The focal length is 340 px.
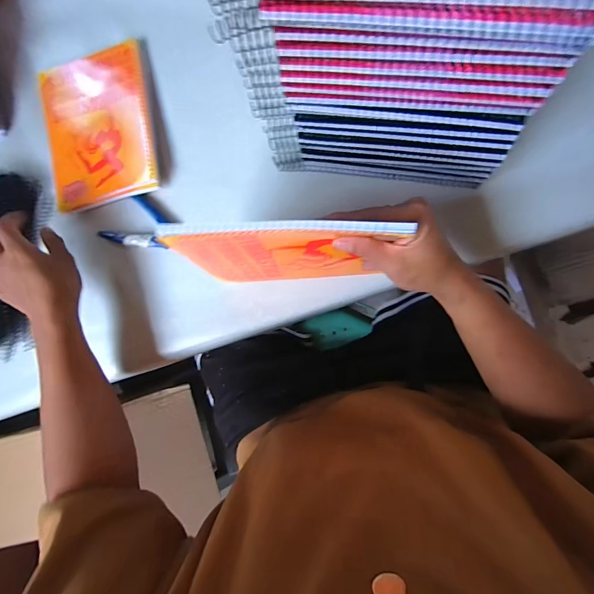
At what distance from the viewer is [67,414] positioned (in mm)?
338

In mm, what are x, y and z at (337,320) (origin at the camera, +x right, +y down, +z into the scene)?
(73, 43, 617)

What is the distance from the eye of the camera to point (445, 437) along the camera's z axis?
276 millimetres

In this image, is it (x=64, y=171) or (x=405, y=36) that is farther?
(x=64, y=171)

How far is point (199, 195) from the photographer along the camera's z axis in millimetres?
429

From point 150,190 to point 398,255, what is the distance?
31.9cm

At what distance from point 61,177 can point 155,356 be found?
0.881 ft

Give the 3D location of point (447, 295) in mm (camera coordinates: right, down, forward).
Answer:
(132, -1, 295)

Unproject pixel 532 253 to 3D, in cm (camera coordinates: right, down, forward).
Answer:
(68.5, -12.7, 98.4)

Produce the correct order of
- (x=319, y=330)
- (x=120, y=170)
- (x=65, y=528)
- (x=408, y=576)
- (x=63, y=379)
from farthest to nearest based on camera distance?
(x=319, y=330) > (x=120, y=170) > (x=63, y=379) > (x=65, y=528) > (x=408, y=576)

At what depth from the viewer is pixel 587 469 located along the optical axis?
0.790 feet

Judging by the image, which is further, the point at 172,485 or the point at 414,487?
the point at 172,485

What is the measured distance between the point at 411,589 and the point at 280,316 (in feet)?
0.888

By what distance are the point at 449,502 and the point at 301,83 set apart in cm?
32.3

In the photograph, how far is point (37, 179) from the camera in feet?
1.494

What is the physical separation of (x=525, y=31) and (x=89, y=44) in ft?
1.844

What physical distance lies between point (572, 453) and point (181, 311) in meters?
0.408

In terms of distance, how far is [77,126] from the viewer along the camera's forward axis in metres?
0.439

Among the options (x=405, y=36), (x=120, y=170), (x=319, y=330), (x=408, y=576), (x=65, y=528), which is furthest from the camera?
(x=319, y=330)

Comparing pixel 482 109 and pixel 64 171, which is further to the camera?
pixel 64 171

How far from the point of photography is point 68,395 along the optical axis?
34.2 cm

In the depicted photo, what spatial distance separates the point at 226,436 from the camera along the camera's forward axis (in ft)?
1.783

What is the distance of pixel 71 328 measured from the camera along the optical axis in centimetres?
36.5
